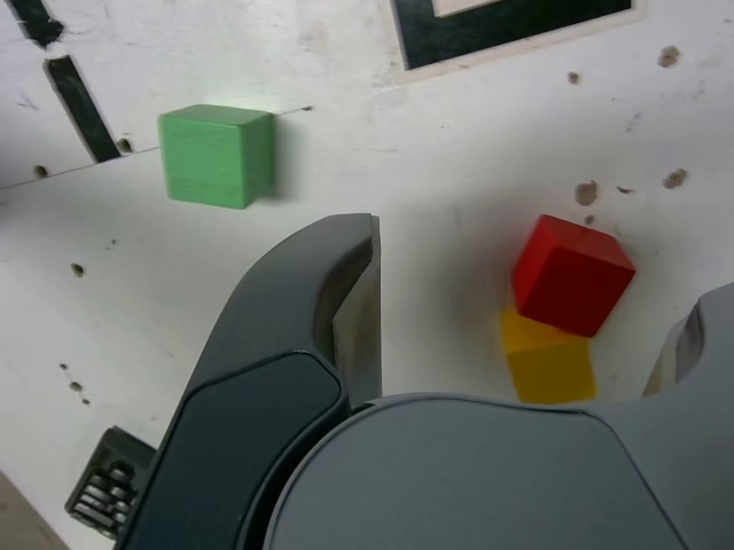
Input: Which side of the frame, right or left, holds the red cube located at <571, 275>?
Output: right
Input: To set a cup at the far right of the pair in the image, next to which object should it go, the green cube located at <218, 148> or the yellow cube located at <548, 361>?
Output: the yellow cube
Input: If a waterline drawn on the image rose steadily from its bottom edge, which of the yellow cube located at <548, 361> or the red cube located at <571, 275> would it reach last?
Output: the red cube
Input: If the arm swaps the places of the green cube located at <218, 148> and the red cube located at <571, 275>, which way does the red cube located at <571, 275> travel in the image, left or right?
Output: left
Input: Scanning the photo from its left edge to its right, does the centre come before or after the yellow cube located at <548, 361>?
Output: before
